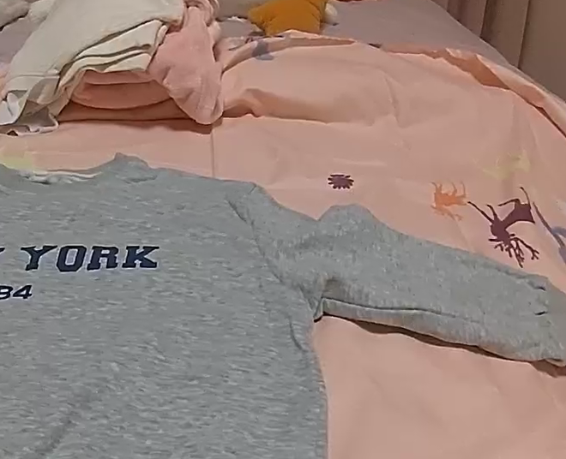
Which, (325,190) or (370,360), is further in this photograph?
(325,190)

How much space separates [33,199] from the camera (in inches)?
17.23

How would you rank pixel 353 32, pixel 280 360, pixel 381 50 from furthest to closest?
pixel 353 32
pixel 381 50
pixel 280 360

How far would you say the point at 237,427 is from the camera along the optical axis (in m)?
0.270

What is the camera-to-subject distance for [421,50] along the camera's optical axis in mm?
817

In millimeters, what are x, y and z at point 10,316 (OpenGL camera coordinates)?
(-184, -56, -319)

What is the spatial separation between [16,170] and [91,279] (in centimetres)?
18.0

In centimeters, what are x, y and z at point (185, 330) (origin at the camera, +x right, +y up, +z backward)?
(-6.2, -6.5, -32.9)

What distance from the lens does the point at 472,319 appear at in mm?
376

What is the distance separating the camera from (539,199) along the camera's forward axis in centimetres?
57.9

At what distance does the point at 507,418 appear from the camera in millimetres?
313

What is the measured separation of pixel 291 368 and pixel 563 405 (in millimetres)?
211

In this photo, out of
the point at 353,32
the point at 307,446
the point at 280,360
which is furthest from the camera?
the point at 353,32

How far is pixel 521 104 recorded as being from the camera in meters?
0.743

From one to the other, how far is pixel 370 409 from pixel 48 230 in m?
0.292

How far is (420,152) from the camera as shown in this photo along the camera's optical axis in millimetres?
638

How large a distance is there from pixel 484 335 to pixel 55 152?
46.5cm

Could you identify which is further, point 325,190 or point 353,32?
point 353,32

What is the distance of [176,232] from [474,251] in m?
0.273

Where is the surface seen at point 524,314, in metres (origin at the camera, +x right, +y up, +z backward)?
(0.201, -0.058, -0.395)

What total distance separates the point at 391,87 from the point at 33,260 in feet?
1.719

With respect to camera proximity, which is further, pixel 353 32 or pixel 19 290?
pixel 353 32

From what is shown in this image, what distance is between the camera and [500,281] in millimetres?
427
